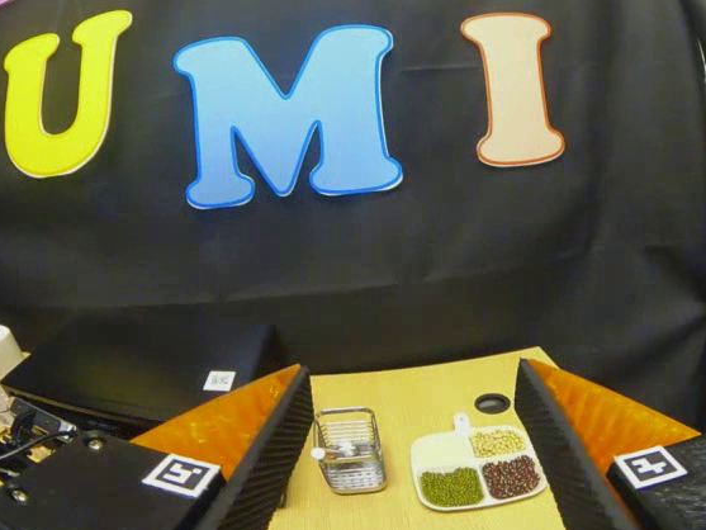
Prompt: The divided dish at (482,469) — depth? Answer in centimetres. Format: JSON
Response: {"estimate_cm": 41}

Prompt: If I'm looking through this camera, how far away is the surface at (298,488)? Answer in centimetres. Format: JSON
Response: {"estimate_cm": 43}

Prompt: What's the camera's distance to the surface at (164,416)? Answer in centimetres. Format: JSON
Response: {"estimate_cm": 33}

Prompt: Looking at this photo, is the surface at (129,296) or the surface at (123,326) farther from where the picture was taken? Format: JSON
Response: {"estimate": "surface at (129,296)"}

